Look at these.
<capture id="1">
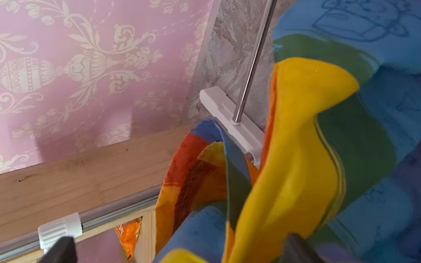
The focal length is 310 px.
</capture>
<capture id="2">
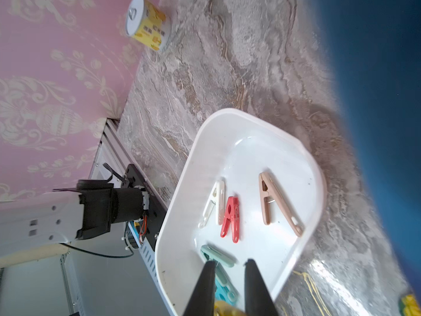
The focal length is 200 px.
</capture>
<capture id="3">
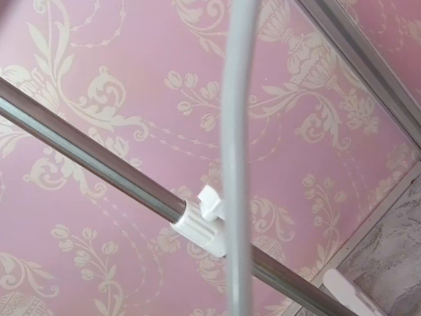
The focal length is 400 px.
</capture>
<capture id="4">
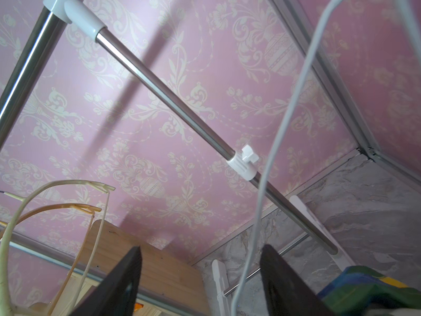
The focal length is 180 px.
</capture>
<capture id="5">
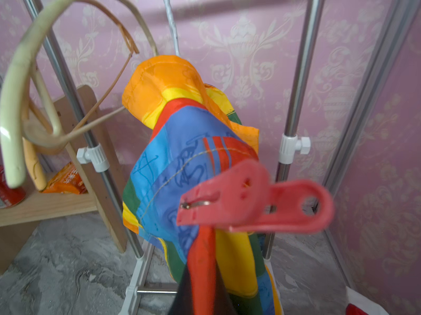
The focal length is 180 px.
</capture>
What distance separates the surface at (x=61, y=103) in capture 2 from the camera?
543 mm

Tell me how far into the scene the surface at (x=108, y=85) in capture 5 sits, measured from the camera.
570 mm

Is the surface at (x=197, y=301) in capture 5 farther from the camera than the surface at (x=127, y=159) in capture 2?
no

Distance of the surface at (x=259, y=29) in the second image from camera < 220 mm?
no

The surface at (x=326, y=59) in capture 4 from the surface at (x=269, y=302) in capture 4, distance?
514 mm

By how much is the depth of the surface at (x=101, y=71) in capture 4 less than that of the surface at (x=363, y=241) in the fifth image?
93 mm

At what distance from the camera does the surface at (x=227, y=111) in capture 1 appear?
656 mm

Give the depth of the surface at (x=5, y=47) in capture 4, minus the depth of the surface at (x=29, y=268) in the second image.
-381 mm

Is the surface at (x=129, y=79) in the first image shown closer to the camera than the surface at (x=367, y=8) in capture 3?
no

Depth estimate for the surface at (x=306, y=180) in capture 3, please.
646 mm

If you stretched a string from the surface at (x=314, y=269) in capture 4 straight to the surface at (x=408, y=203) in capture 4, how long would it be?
256 mm

